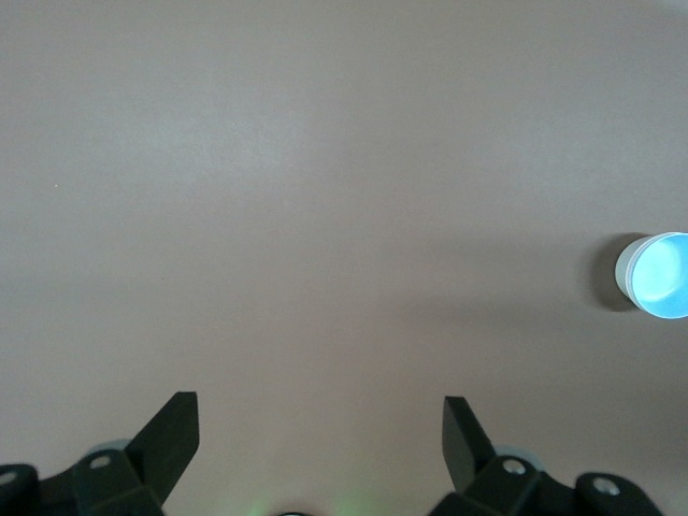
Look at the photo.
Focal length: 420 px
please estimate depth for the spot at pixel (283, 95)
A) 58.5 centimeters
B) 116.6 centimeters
A)
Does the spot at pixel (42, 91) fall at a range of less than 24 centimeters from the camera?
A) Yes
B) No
B)
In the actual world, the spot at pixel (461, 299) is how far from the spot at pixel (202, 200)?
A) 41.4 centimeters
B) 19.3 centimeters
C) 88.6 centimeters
A)
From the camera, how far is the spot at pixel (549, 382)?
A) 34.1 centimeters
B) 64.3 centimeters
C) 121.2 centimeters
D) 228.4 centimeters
B)
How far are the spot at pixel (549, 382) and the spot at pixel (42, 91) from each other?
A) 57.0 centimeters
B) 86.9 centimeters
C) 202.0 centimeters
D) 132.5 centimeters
B)
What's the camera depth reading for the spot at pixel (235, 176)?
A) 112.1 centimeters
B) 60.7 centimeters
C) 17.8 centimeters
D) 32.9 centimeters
B)
